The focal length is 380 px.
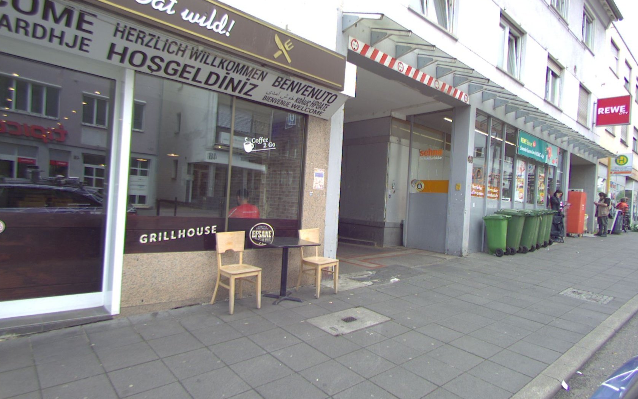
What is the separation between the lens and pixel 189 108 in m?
6.27

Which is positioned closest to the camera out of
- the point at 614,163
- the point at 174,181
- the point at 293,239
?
the point at 293,239

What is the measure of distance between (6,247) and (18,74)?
9.14 ft

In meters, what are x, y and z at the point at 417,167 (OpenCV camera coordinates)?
(2.71, -0.84, 10.41)

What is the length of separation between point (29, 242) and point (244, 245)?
2.15 metres

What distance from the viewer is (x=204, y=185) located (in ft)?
24.9

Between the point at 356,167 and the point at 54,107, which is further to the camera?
the point at 356,167

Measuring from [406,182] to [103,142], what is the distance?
366 inches

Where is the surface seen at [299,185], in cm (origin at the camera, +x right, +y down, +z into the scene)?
(-29, -20, 556)

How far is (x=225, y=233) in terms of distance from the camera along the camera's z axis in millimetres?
4515

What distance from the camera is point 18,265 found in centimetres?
350

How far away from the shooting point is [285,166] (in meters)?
5.83

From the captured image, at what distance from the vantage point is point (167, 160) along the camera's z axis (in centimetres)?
924

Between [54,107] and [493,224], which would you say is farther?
[493,224]

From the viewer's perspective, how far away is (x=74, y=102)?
626cm

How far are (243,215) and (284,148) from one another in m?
1.24

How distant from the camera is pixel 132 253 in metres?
3.89

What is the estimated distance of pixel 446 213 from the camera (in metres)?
9.11

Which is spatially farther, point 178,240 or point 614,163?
point 614,163

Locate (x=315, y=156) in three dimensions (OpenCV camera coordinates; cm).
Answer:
(-6, -61, 554)

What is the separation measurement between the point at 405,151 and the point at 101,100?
23.2 feet

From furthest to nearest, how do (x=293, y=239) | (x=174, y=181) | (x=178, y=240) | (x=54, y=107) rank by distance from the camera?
(x=174, y=181), (x=54, y=107), (x=293, y=239), (x=178, y=240)

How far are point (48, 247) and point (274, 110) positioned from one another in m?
3.18
